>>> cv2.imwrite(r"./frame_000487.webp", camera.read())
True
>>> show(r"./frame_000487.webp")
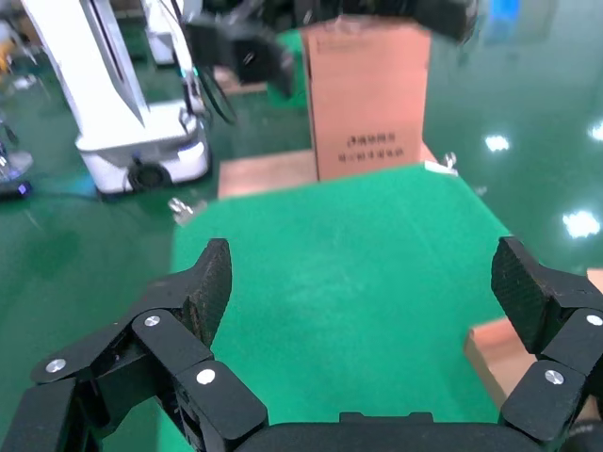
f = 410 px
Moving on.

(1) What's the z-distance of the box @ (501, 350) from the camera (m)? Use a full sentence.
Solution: From the viewpoint of this photo, the box @ (501, 350) is 0.53 m away.
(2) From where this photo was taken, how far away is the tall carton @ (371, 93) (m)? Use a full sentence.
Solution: Measured from the camera, the tall carton @ (371, 93) is 1.40 m away.
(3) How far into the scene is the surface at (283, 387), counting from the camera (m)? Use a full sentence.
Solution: The z-distance from the camera to the surface at (283, 387) is 0.53 m.
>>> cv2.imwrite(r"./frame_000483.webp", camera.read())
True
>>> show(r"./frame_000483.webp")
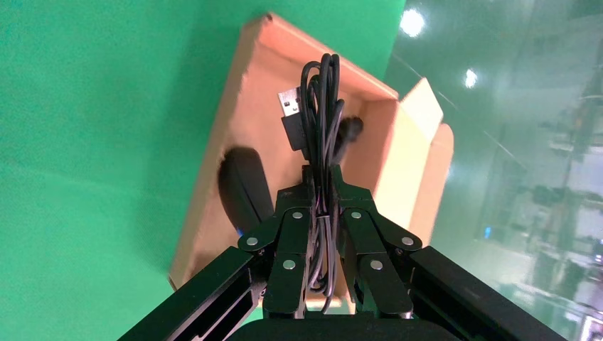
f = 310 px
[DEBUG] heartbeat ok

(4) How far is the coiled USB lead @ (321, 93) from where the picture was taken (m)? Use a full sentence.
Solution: The camera's distance to the coiled USB lead @ (321, 93) comes out to 0.14 m.
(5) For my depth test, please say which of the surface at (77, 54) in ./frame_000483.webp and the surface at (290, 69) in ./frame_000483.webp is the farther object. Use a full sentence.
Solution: Between the surface at (77, 54) in ./frame_000483.webp and the surface at (290, 69) in ./frame_000483.webp, the object deeper in the scene is the surface at (290, 69) in ./frame_000483.webp.
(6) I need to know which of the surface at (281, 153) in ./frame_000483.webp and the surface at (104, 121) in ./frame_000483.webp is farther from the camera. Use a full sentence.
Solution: Comparing the surface at (104, 121) in ./frame_000483.webp and the surface at (281, 153) in ./frame_000483.webp, the more distant object is the surface at (281, 153) in ./frame_000483.webp.
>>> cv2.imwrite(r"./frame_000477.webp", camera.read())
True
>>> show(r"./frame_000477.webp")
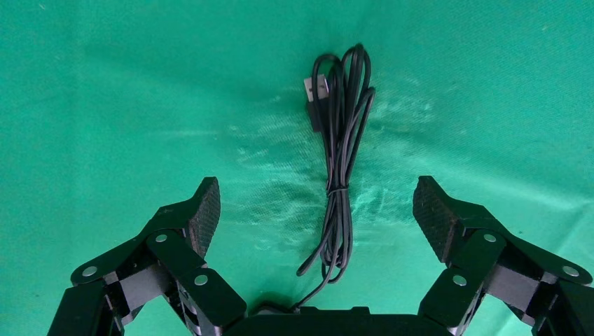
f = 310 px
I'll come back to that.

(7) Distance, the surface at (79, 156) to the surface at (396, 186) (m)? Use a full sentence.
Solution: A straight line from the surface at (79, 156) to the surface at (396, 186) would be 0.18 m long.
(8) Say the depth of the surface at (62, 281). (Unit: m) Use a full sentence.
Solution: The range from the camera to the surface at (62, 281) is 0.19 m.
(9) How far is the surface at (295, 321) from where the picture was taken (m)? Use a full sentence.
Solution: The camera sees the surface at (295, 321) at a depth of 0.07 m.
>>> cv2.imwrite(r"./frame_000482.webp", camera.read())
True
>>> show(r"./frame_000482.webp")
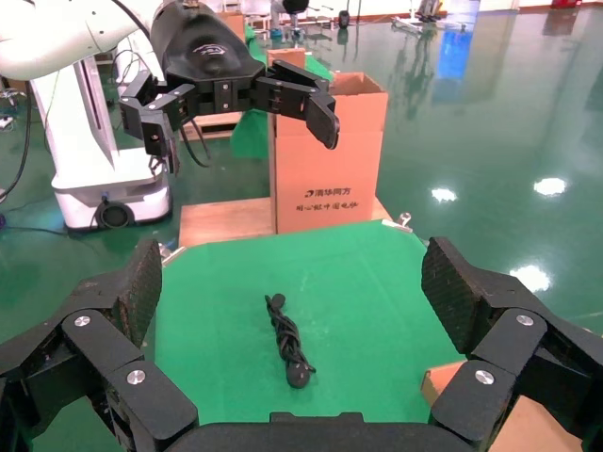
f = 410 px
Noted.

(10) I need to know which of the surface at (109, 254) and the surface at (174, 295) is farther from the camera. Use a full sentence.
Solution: Checking the surface at (109, 254) against the surface at (174, 295), the farther from the camera turns out to be the surface at (109, 254).
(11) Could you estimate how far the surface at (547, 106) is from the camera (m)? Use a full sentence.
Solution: The surface at (547, 106) sits 3.44 m from the camera.
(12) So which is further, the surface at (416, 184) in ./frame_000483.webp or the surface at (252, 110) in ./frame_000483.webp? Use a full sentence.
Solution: Of the surface at (416, 184) in ./frame_000483.webp and the surface at (252, 110) in ./frame_000483.webp, the more distant from the viewpoint is the surface at (416, 184) in ./frame_000483.webp.
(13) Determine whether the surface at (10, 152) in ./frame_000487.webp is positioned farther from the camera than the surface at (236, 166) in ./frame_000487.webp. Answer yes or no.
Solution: yes
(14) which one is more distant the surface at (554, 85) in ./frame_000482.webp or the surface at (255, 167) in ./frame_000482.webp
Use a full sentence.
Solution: Comparing how far the surface at (554, 85) in ./frame_000482.webp and the surface at (255, 167) in ./frame_000482.webp are from the camera, the farther is the surface at (554, 85) in ./frame_000482.webp.
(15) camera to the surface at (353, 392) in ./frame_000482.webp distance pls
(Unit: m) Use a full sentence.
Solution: As far as I can tell, the surface at (353, 392) in ./frame_000482.webp is 0.64 m from the camera.
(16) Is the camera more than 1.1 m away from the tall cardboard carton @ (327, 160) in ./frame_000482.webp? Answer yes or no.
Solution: yes
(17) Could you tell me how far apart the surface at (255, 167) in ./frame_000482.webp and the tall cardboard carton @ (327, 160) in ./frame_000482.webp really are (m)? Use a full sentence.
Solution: The distance of the surface at (255, 167) in ./frame_000482.webp from the tall cardboard carton @ (327, 160) in ./frame_000482.webp is about 1.26 m.
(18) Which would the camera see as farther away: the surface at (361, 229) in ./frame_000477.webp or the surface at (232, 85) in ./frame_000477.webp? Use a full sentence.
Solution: Of the surface at (361, 229) in ./frame_000477.webp and the surface at (232, 85) in ./frame_000477.webp, the camera is farther from the surface at (361, 229) in ./frame_000477.webp.
